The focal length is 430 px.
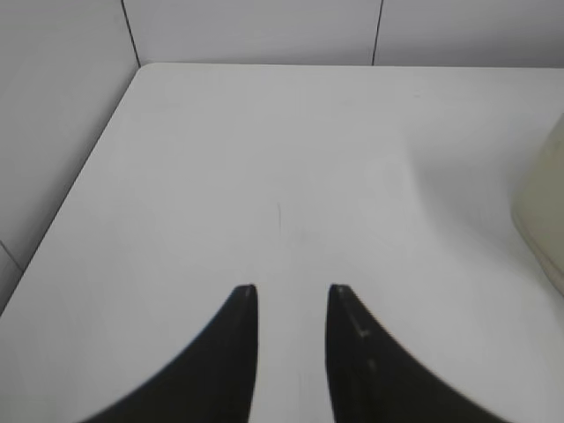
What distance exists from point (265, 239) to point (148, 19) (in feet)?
1.460

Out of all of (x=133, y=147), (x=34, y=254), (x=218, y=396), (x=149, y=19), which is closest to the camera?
(x=218, y=396)

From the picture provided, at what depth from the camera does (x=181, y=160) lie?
21.51 inches

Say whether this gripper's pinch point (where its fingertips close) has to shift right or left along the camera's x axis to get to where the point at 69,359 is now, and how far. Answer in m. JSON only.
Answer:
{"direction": "left", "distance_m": 0.181}

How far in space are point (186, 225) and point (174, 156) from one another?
121mm

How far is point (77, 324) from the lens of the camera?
390 millimetres

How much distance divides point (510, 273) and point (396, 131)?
0.237 metres

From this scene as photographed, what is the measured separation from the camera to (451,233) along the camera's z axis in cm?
45.8

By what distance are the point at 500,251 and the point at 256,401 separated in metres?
0.280

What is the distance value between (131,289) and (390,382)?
382mm

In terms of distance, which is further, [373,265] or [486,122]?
[486,122]

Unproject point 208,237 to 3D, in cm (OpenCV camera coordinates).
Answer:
(-7.8, 4.3, 45.8)

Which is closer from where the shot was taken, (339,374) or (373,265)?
(339,374)

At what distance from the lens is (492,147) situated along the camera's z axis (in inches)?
21.93

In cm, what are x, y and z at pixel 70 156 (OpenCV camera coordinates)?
(-26.2, -5.0, 54.2)

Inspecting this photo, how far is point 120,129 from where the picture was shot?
0.595 m

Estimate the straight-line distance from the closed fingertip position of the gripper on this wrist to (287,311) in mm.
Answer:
285

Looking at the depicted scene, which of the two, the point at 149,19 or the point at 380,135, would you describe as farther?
the point at 149,19

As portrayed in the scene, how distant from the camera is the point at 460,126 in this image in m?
0.589

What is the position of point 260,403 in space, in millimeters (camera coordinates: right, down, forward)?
(-17, 161, 340)

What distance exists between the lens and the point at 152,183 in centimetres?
51.8

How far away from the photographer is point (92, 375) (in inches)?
14.09

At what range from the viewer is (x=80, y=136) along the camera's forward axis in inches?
22.22

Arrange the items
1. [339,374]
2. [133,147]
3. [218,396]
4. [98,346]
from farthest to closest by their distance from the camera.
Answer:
[133,147], [98,346], [339,374], [218,396]

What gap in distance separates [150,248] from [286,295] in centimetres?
15.2

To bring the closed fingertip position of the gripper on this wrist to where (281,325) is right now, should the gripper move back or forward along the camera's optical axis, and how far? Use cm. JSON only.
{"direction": "forward", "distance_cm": 26.6}

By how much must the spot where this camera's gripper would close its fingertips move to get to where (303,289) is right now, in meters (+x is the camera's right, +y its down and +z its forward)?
(0.018, 0.053, 0.292)
